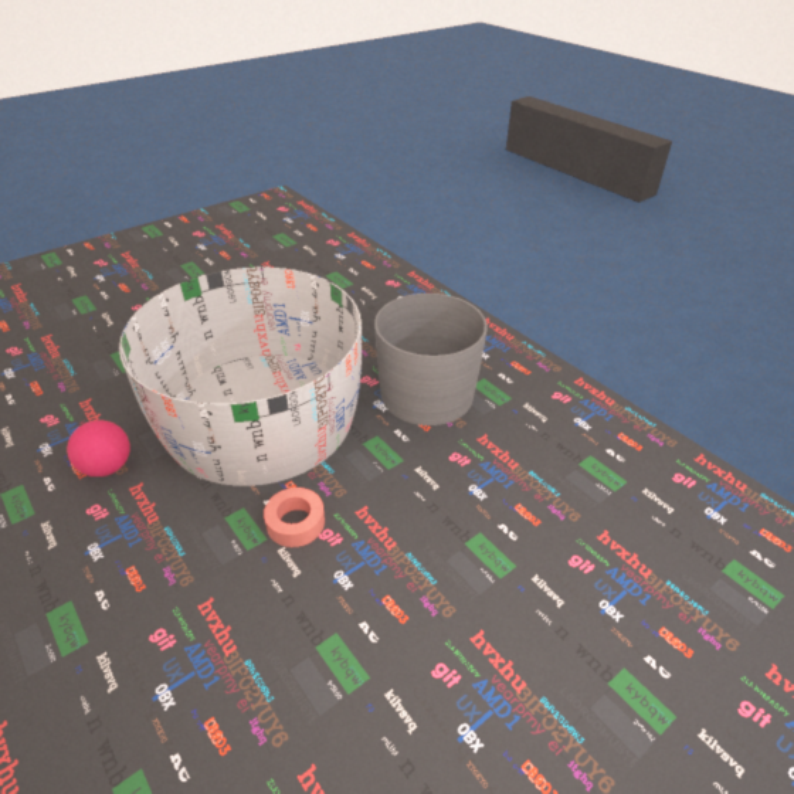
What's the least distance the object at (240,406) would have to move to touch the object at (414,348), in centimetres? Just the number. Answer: 1.7
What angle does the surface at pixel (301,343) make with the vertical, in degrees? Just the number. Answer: 11
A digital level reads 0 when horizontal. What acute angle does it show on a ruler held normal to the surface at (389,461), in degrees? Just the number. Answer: 90
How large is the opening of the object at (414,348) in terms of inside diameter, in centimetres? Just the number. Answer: 11.6
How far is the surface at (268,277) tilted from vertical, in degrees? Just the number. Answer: 0
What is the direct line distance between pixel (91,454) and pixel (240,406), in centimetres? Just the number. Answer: 17.6
